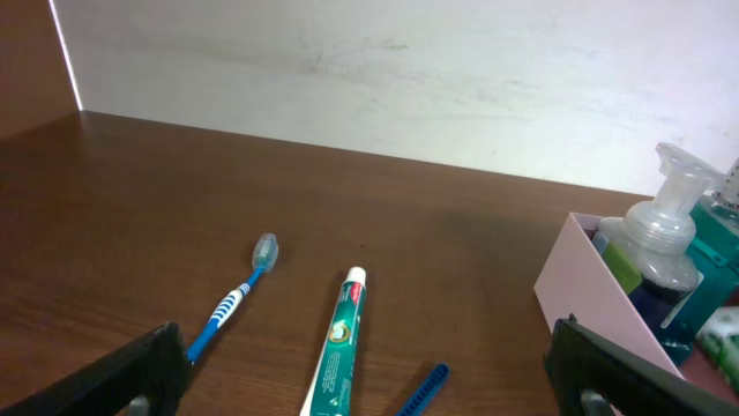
1. Where should a robot be, left or right of the green packet located at <717, 339>, to push it away from the side edge of the picture it's nearest?
[1] right
[2] left
[1]
2. To slide the teal Colgate toothpaste tube until it touches the green packet located at <717, 339>, which way, left or right, must the teal Colgate toothpaste tube be pushed as seen in the image?
[1] right
[2] left
[1]
